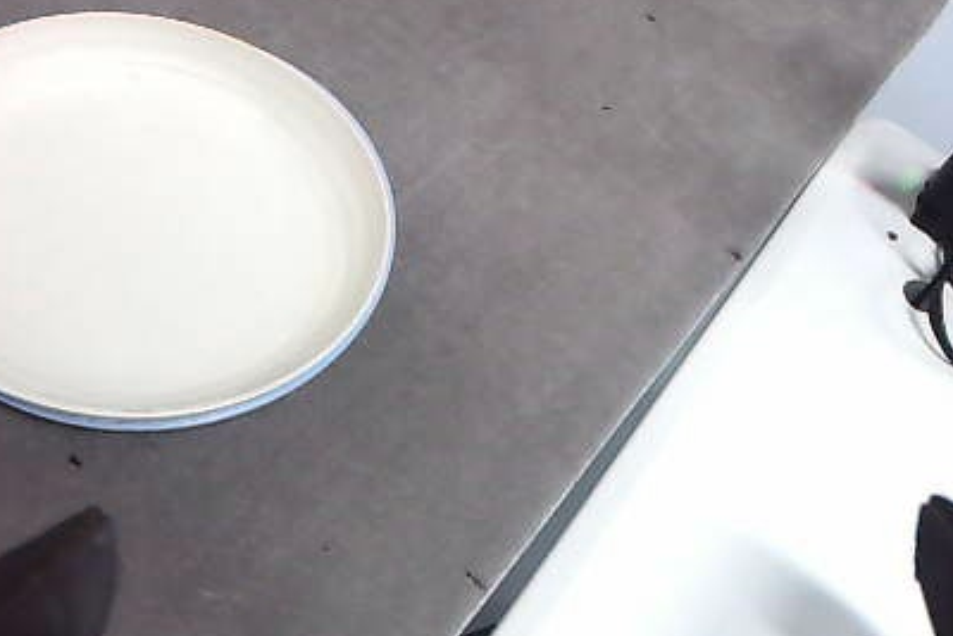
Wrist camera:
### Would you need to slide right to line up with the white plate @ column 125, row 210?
No.

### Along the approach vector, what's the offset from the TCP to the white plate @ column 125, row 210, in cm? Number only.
34

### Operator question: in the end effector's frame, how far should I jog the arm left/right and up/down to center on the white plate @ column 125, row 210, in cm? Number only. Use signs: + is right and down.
-17, 7

